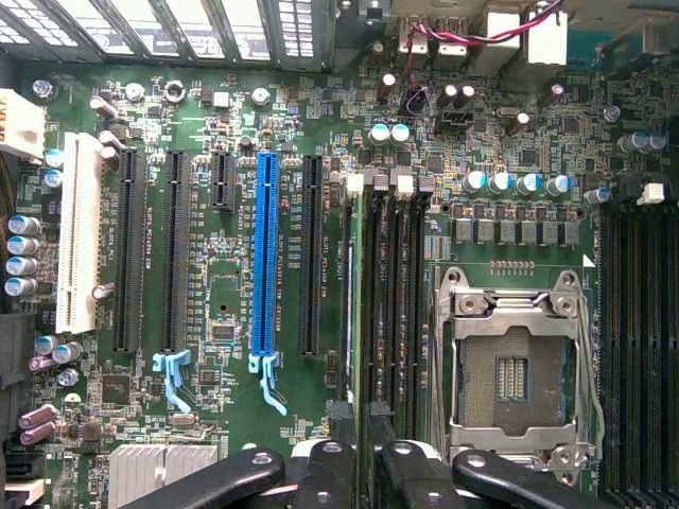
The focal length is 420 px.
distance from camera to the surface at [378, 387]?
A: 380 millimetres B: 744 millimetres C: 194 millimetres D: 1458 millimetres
C
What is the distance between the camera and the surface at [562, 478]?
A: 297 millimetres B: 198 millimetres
B
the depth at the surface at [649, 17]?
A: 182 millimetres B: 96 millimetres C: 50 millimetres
A
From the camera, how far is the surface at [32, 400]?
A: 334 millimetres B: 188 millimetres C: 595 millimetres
B
